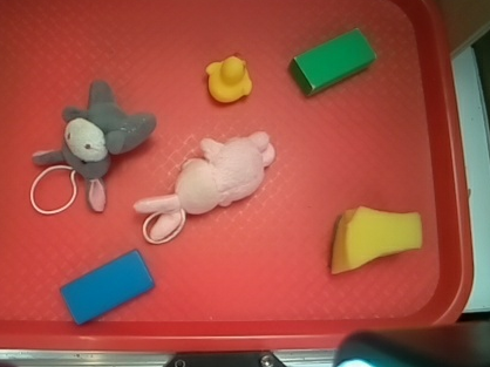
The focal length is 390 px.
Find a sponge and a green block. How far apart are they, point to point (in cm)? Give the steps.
Sponge: pixel (374, 239), depth ≈ 25.8 cm
Green block: pixel (334, 62), depth ≈ 28.1 cm
Difference in the image plane ≈ 13.2 cm
Depth difference = 28.1 - 25.8 = 2.3 cm
Straight-line distance = sqrt(difference in the image plane^2 + depth difference^2) = sqrt(13.2^2 + 2.3^2) = 13.4 cm
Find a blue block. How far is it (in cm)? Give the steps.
Location: (107, 287)
Edge pixels: (68, 307), (146, 267)
Size in the image = sqrt((146 - 68)^2 + (307 - 267)^2) = 88 px
Physical size ≈ 5.9 cm
Depth = focal length * physical size / size in the image = 390 * 5.9 / 88 = 26.1 cm
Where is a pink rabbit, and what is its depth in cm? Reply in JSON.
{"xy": [217, 182], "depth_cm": 25.4}
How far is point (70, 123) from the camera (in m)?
0.252
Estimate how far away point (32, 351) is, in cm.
27.1
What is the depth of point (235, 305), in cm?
27.5
